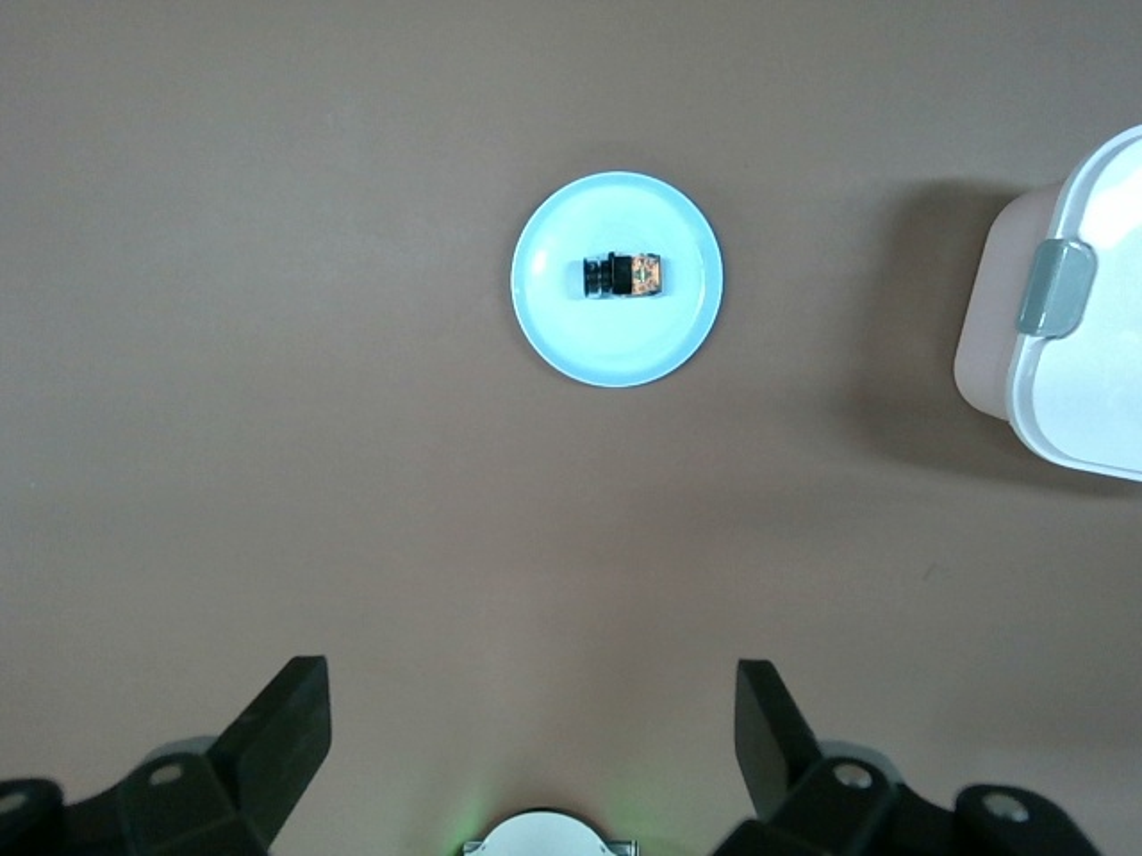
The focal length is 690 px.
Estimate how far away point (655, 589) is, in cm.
67.9
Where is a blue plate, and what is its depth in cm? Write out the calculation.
Position in the image: (612, 339)
Endpoints: (617, 172), (617, 386)
Size in pixels = 386 - 172 = 214 px
True size ~ 18.6 cm
Distance = focal length * true size / size in pixels = 690 * 18.6 / 214 = 60.0 cm
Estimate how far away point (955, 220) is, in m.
0.610
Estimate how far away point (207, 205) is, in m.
0.622
